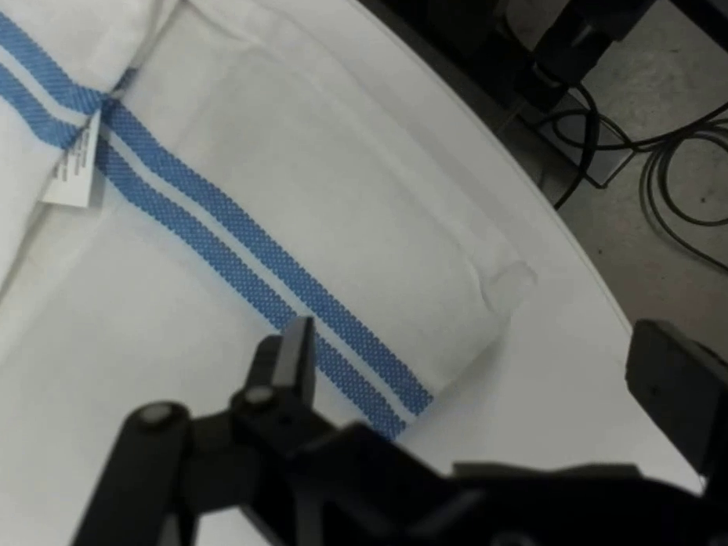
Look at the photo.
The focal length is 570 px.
- the small white label at pixel (x=74, y=171) depth: 21.1cm
- real distance the small white label at pixel (x=74, y=171) to the spot at pixel (x=99, y=166): 0.9cm
- the spot at pixel (x=175, y=190) to the spot at pixel (x=603, y=276) dist: 92.2cm
- measured distance the spot at pixel (x=12, y=236) to the spot at pixel (x=27, y=356): 4.8cm
